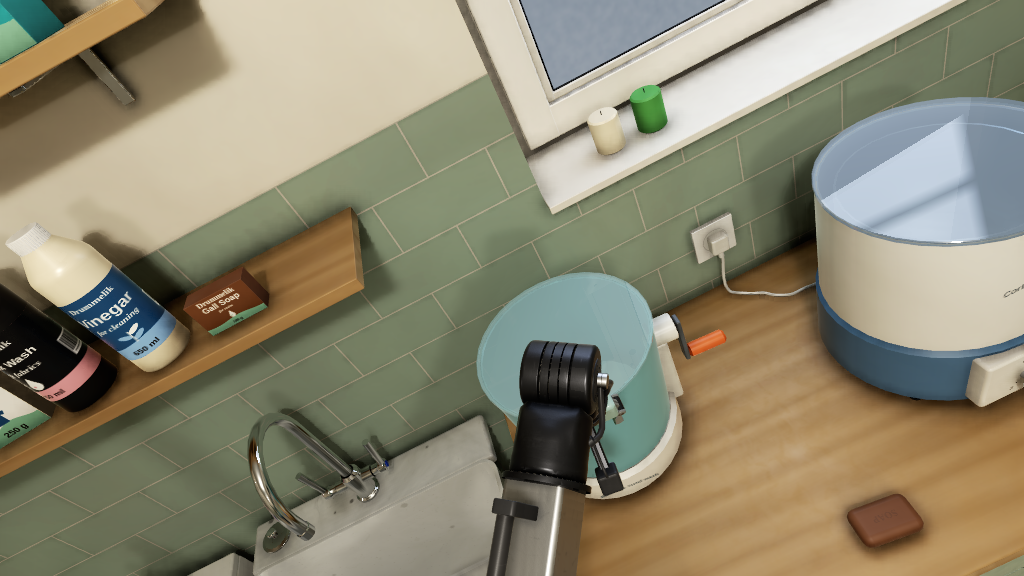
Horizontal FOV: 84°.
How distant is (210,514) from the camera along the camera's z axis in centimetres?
120.2

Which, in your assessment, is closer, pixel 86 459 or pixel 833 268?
pixel 833 268

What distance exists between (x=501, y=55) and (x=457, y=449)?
768 mm

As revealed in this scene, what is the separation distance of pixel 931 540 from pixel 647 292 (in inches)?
23.14

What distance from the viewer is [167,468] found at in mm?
1096

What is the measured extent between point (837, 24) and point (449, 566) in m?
1.345

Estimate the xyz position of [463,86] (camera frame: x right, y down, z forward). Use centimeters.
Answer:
(-7.0, -29.0, 82.0)

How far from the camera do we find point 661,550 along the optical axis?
2.877ft

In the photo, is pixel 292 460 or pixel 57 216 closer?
pixel 57 216

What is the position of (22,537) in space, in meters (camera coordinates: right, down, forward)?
(-0.947, 0.482, 1.102)

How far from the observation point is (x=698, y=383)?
1.052m

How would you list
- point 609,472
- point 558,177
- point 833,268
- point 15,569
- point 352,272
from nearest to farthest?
point 609,472 → point 352,272 → point 833,268 → point 558,177 → point 15,569

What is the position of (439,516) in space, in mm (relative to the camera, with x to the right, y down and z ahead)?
(-153, 482, 1203)

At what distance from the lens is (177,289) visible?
0.886 m

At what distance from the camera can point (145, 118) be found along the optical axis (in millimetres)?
738

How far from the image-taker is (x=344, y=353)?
104.5 cm

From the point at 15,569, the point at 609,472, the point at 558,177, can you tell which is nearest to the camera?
the point at 609,472

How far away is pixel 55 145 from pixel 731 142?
100.6cm

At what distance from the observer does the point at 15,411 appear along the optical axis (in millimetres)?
756

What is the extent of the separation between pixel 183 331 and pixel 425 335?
16.24 inches

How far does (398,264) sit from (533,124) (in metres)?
0.355

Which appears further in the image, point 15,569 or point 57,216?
point 15,569

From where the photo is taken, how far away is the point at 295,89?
76.5 cm
